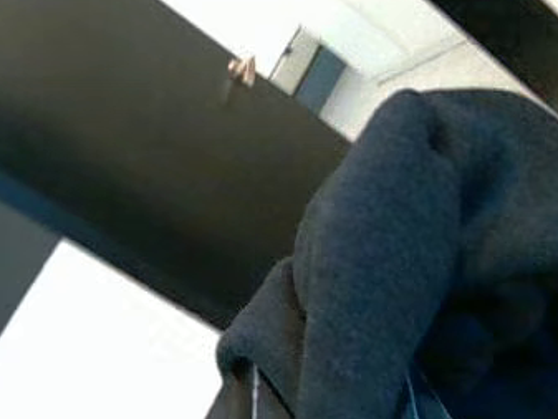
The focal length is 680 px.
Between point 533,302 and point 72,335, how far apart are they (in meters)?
0.83

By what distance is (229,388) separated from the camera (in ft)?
0.26

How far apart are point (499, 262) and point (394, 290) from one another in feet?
0.08

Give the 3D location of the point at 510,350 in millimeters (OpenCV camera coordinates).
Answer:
(36, 22, 105)

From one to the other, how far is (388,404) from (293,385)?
1.2 centimetres

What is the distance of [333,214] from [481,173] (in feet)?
0.10

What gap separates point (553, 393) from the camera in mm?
109

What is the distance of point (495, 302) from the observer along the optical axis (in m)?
0.10

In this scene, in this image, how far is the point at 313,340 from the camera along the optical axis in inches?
2.88

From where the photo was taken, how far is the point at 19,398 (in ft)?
2.68

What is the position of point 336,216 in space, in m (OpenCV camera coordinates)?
(0.007, 0.001, 0.079)

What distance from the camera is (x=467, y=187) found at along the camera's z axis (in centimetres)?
9.5

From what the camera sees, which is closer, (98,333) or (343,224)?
(343,224)

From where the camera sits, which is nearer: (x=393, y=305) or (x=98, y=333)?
(x=393, y=305)

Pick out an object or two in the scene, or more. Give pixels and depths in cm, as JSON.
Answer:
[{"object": "black fabric", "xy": [452, 282], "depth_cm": 9.0}]

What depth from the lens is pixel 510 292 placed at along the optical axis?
0.312 feet

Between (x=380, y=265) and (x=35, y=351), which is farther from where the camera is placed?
(x=35, y=351)

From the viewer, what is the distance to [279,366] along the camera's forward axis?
0.08m
